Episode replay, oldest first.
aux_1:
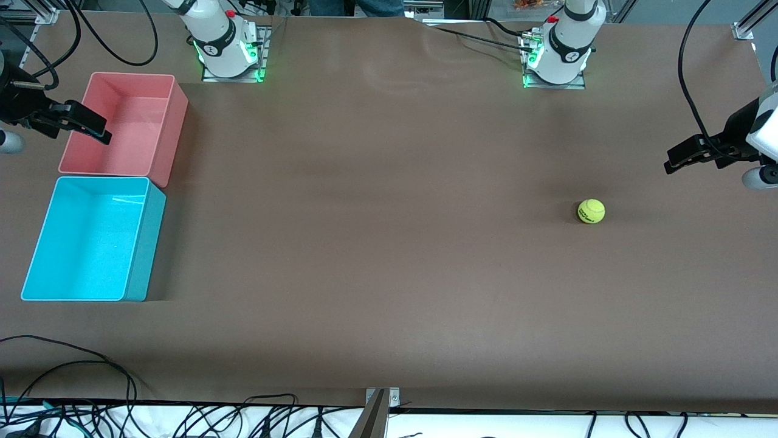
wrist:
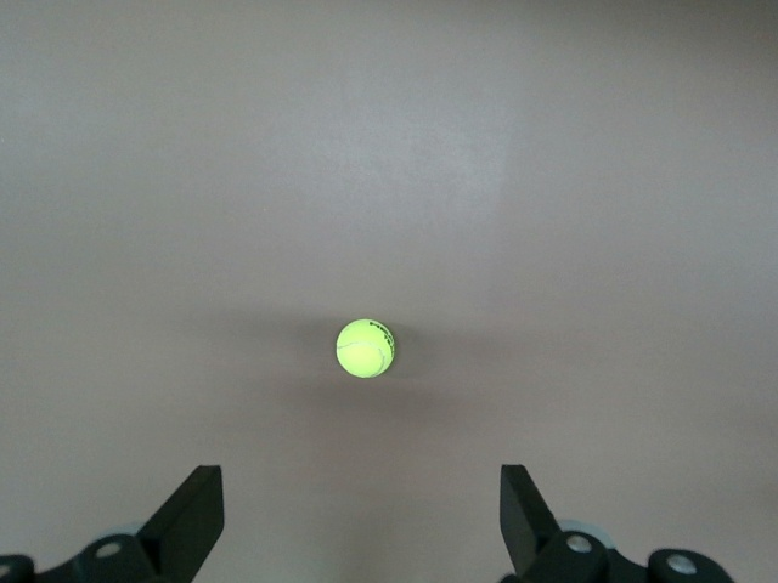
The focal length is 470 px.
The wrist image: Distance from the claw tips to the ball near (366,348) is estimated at 32.6 cm.
